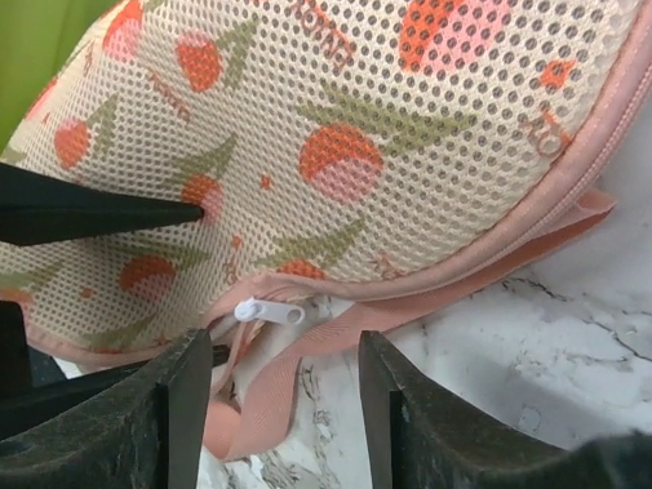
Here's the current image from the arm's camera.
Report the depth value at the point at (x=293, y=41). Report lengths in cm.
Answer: 14.9 centimetres.
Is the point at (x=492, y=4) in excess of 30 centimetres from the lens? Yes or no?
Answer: No.
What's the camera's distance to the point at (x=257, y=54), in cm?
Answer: 15.7 centimetres.
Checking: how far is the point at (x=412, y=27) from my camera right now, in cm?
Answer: 13.2 centimetres.
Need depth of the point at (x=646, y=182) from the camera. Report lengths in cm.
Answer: 14.4 centimetres.
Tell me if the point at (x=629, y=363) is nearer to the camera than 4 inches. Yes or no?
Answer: No.
